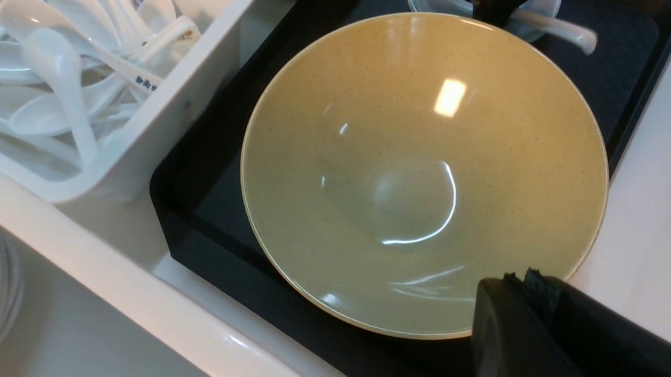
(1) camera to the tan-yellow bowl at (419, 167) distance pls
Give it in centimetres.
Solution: 37.0 centimetres
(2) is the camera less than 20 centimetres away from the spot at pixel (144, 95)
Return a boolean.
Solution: False
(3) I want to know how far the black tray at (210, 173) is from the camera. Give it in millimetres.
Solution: 392 millimetres
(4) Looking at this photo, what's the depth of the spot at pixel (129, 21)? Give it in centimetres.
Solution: 40.6 centimetres
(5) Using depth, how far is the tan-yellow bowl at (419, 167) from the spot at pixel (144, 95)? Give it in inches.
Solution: 8.9 inches
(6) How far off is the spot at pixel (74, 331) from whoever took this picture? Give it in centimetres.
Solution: 34.1 centimetres
